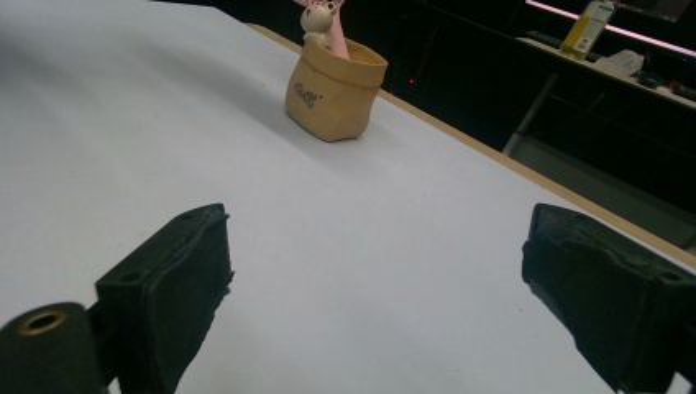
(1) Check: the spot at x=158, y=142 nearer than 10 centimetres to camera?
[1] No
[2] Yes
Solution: [1]
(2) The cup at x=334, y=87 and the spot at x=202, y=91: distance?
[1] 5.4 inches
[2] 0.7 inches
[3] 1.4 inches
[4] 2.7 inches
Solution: [1]
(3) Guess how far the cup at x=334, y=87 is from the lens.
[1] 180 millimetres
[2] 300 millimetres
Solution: [2]
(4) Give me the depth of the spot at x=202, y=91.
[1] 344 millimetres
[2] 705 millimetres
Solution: [1]
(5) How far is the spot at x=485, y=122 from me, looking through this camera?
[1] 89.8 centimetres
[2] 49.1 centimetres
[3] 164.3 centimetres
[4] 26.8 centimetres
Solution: [3]
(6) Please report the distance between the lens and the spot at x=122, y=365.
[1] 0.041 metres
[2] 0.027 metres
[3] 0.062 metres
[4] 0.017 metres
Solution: [3]
